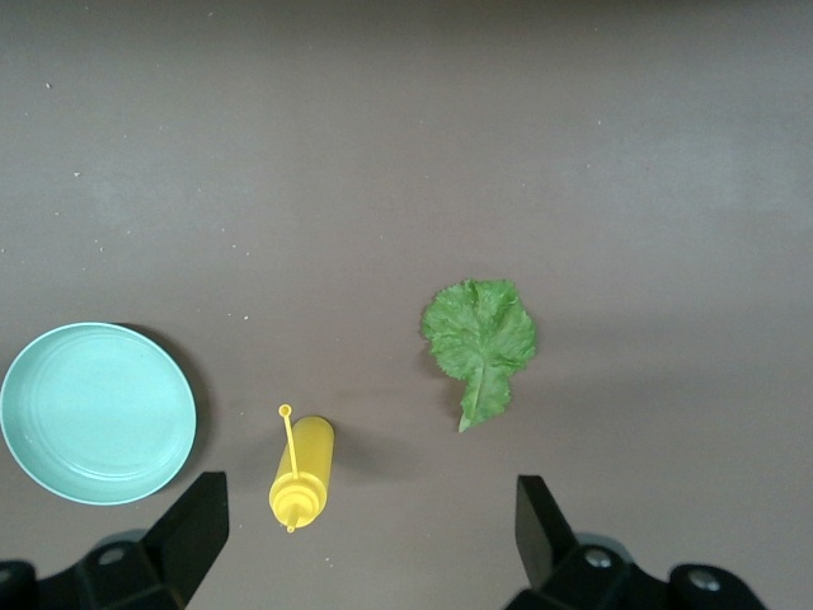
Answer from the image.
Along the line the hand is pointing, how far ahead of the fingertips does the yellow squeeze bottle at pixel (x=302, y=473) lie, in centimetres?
I'd say 23cm.
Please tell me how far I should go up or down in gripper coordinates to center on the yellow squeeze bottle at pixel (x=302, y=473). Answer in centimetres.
The gripper's vertical error to the yellow squeeze bottle at pixel (x=302, y=473), expressed in its own frame, is 11cm down.
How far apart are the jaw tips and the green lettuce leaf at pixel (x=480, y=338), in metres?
The fingertips are 0.38m from the green lettuce leaf at pixel (x=480, y=338).
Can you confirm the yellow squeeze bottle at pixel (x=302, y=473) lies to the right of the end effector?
no
